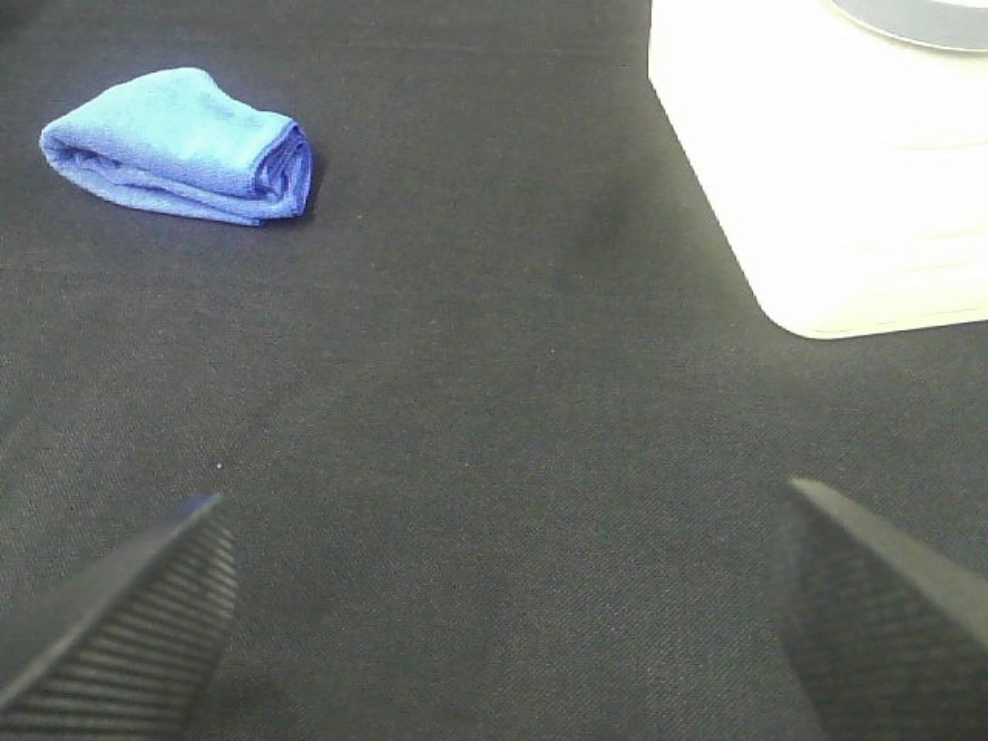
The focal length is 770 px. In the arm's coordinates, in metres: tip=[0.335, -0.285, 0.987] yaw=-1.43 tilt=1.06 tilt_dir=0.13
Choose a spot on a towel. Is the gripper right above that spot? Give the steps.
Towel: at (162, 142)
Going straight down, the gripper lands: below the picture
Offset right in the picture ≈ -0.195 m
Offset up in the picture ≈ 0.355 m
Picture right, in the arm's axes = (cos(yaw), sin(yaw)) = (cos(-1.43), sin(-1.43)) = (0.140, -0.990)
Picture up, in the arm's axes = (-sin(yaw), cos(yaw)) = (0.990, 0.140)
Move = offset right × picture right + offset up × picture up = -0.195 × (0.140, -0.990) + 0.355 × (0.990, 0.140) = (0.324, 0.243) m
Target = tip + move = (0.335, -0.285) + (0.324, 0.243) = (0.659, -0.042) m
Distance to move = √(0.324² + 0.243²) = 0.405 m
Lined up (within 0.02 m)? 0.405 ≥ 0.02, so no
